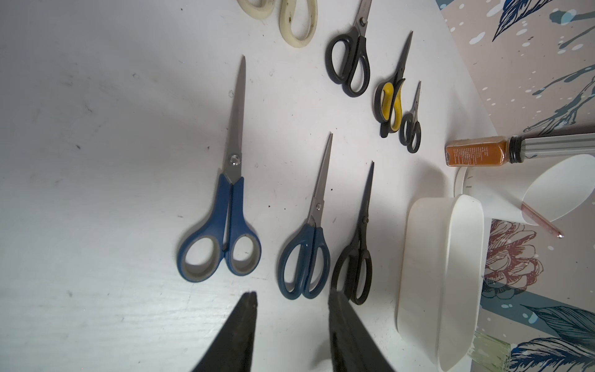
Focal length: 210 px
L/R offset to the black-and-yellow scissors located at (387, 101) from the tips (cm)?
From here, 13.1 centimetres right.

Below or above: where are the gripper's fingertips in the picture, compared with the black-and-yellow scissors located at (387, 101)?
The gripper's fingertips appear below the black-and-yellow scissors located at (387, 101) in the picture.

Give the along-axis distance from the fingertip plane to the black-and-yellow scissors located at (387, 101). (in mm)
About 245 millimetres, forward only.

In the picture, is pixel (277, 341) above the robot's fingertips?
No.

